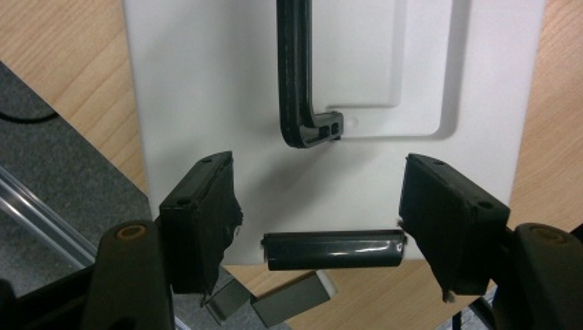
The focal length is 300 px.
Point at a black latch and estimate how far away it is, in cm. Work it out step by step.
Position in the image: (333, 249)
Edges: (264, 252), (403, 248)
Apparent span = sqrt((403 - 264)**2 + (252 - 248)**2) = 139 px
Real span ~ 6.9 cm
Depth = focal length * real span / apparent span = 300 * 6.9 / 139 = 14.9 cm
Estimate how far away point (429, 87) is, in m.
0.140
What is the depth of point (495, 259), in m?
0.072
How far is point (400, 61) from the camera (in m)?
0.137
